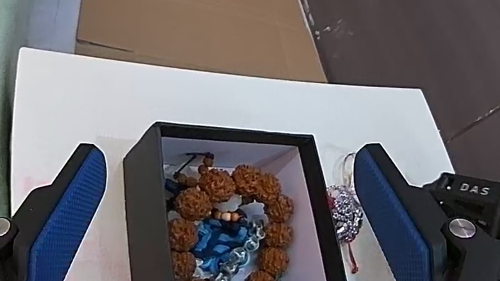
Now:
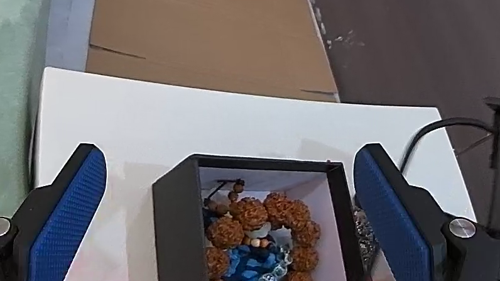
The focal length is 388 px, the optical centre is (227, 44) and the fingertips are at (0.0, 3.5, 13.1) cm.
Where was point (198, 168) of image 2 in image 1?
[162, 136]
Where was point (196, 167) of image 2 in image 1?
[160, 135]
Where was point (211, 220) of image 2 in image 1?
[179, 192]
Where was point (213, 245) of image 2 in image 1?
[181, 216]
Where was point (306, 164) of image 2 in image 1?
[274, 135]
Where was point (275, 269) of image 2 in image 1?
[246, 243]
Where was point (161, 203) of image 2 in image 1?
[130, 177]
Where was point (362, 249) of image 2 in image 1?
[342, 228]
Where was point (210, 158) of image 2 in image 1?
[173, 126]
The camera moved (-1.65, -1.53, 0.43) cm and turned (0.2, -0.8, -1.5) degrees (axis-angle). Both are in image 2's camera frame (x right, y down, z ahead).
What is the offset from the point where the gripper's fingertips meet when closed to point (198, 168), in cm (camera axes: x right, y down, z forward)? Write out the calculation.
Match in image 1: (162, 136)
Lens distortion: small
With the camera's turn undone = (162, 136) rotated by (-0.2, 0.8, 1.5) degrees = (165, 136)
Parallax in x = 165 − 198 = -33 px
Pixels from centre = 165 − 227 = -62 px
Depth = (focal length × move right − pixels from centre × move ahead) / parallax = (388 × (-1.65) − (-62) × 0.43) / (-33) = (-640.2 − (-26.66)) / (-33) = -613.54 / (-33) = 18.6 cm
Right of the camera ≈ -1.4 cm
Down from the camera ≈ 6.2 cm
From the fingertips = (right, down, depth) − fingertips = (-1.4, 6.2, 18.6) − (0.0, 3.5, 13.1) = (-1.4, 2.7, 5.5) cm
If I closed now, would that point be between the fingertips? no
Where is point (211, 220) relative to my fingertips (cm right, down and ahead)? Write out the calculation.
Match in image 1: (179, 192)
Lens distortion: too large to triangulate
Depth by eye ≈ 20.4 cm
Right of the camera ≈ -0.9 cm
Down from the camera ≈ 10.0 cm
From the fingertips = (right, down, depth) − fingertips = (-0.9, 10.0, 20.4) − (0.0, 3.5, 13.1) = (-0.9, 6.5, 7.3) cm
If I closed now, would that point be between the fingertips? no
